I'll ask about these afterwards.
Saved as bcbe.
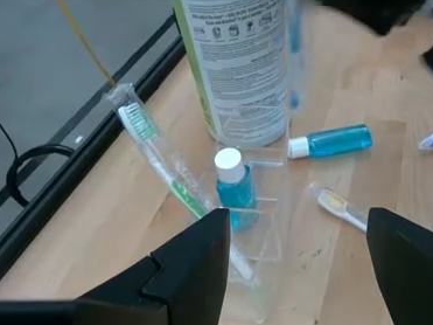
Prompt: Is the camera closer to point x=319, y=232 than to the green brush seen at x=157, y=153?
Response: No.

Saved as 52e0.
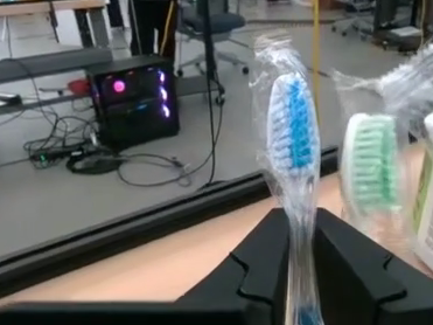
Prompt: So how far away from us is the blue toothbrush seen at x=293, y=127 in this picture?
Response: The depth is 10.2 cm.

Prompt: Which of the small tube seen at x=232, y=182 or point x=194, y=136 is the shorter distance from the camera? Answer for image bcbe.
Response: The small tube seen at x=232, y=182 is the nearer one.

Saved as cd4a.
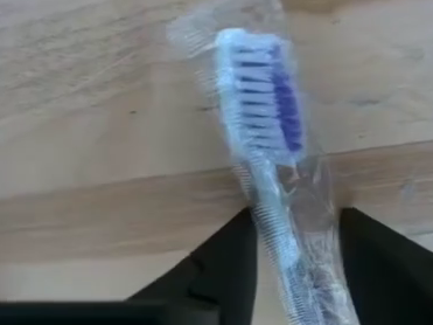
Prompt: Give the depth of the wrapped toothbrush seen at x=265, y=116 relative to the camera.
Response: 8.6 cm.

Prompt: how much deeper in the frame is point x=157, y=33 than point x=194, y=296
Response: Looks like 2.2 cm.

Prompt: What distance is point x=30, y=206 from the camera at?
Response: It's about 11.4 cm away.

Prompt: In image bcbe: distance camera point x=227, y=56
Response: 35.3 cm, roughly.

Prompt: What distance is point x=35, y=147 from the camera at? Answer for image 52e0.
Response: Roughly 243.1 cm.

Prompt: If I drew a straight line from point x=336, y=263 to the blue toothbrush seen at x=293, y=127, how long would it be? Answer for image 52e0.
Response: Best guess: 4.0 cm.

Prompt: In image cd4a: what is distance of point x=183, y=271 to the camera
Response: Approximately 7.0 cm.

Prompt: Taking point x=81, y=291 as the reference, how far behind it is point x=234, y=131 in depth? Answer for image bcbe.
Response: Roughly 6.5 cm farther from the camera.

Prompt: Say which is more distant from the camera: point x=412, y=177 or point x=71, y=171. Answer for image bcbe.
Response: My answer is point x=71, y=171.

